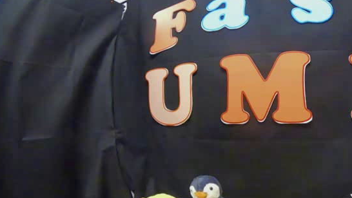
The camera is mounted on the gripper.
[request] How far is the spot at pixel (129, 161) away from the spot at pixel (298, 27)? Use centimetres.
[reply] About 115.5 cm.
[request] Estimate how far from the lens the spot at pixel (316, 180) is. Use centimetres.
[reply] About 61.5 cm.
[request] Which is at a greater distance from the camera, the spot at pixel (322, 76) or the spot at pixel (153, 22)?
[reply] The spot at pixel (153, 22).
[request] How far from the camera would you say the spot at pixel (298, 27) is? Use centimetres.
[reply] About 70.5 cm.
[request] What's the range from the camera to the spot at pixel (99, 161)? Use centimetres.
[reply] About 113.1 cm.
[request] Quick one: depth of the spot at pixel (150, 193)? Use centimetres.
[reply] About 110.1 cm.
